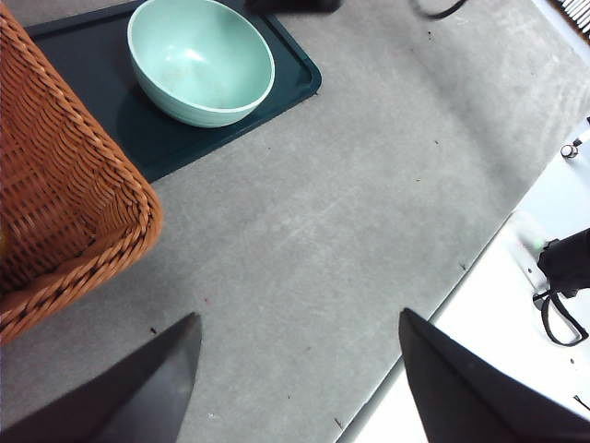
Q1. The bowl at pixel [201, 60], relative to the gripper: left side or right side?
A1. left

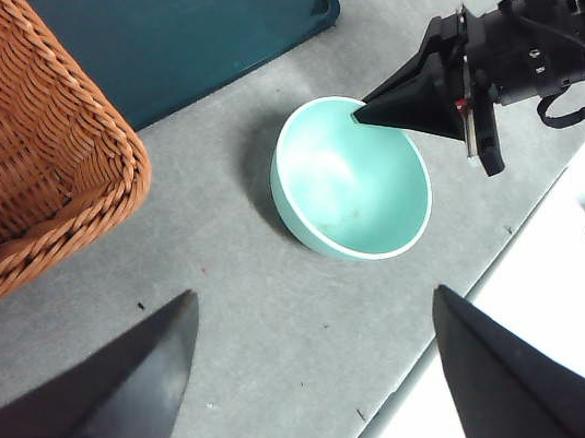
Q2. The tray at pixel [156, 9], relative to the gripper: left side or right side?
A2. left

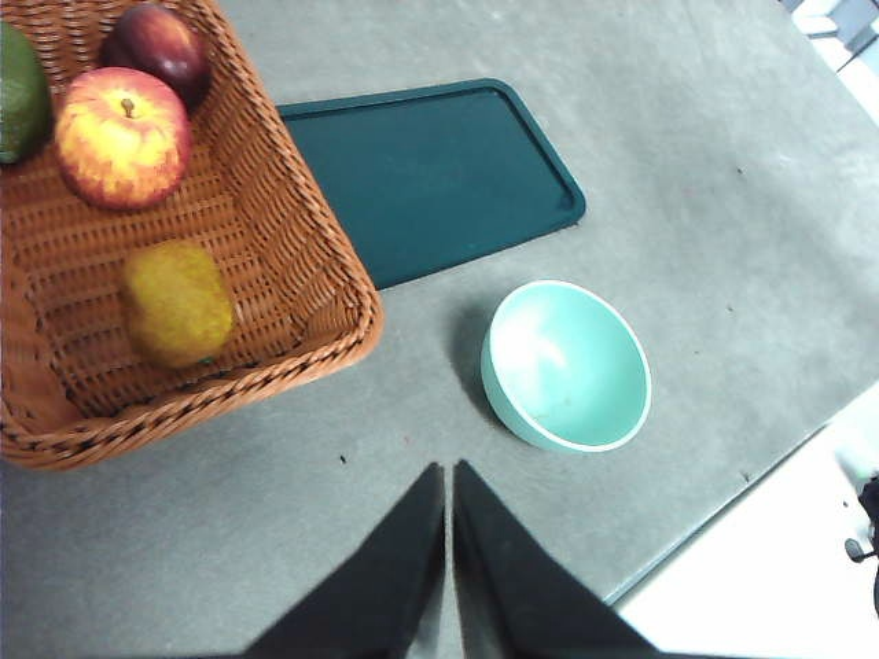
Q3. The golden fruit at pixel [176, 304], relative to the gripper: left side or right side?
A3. left

